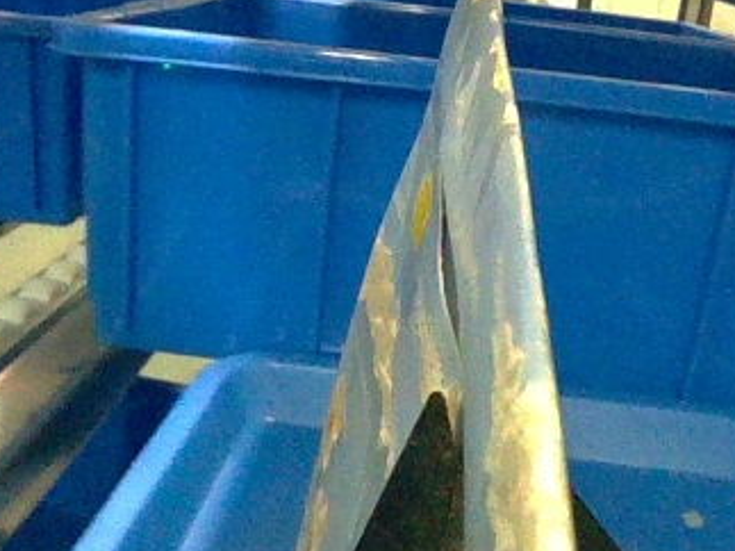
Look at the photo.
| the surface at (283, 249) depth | 45.5 cm |
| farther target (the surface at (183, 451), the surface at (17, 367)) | the surface at (17, 367) |
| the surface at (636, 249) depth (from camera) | 44.1 cm |
